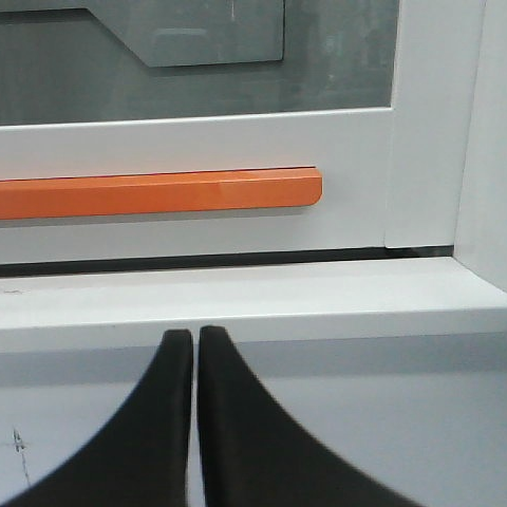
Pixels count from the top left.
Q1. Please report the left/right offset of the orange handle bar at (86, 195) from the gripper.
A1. 75 mm to the left

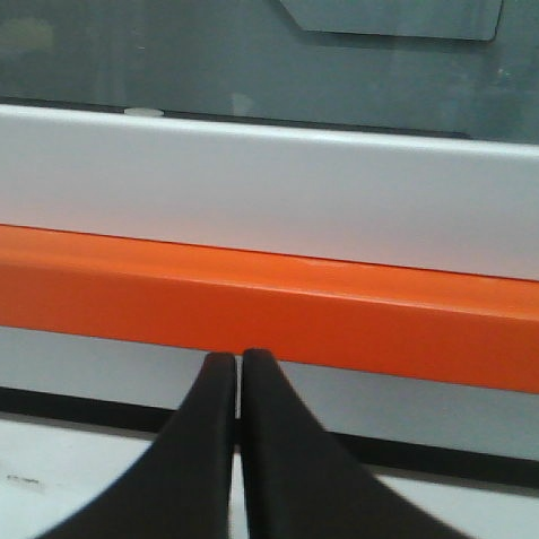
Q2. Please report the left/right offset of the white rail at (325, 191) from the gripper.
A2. 27 mm to the right

